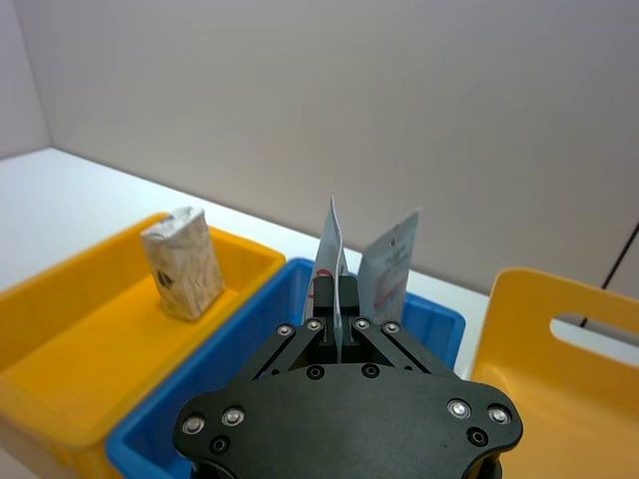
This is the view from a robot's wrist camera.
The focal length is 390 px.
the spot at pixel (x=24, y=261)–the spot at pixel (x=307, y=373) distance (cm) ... 48.0
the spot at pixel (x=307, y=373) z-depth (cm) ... 11.9
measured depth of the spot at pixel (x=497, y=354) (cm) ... 36.6
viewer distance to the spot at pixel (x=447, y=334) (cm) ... 34.4
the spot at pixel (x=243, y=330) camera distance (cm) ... 31.8
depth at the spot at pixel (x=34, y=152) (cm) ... 73.5
